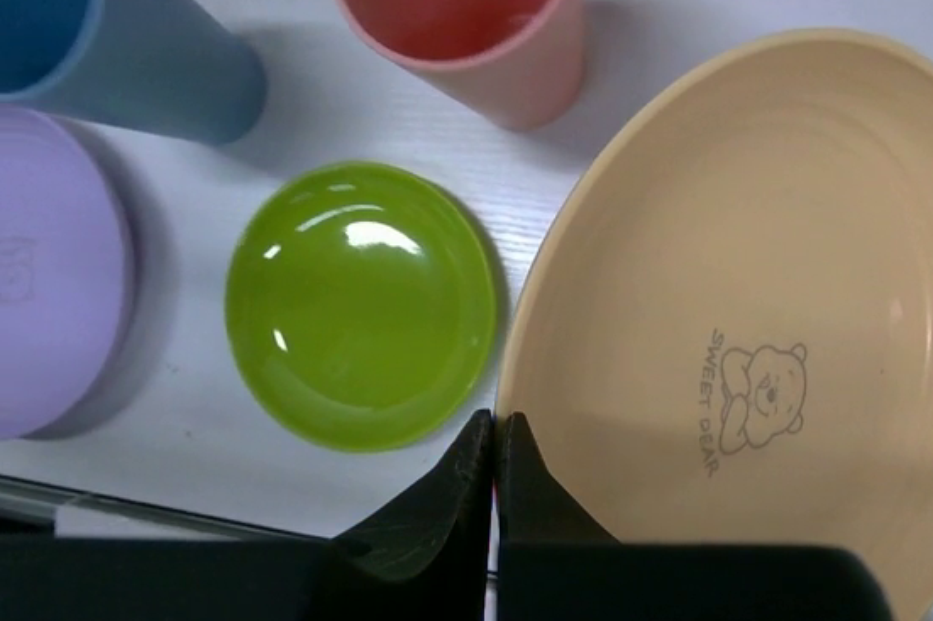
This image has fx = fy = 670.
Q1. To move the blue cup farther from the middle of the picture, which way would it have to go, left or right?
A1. left

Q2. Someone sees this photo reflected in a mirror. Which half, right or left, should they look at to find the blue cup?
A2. right

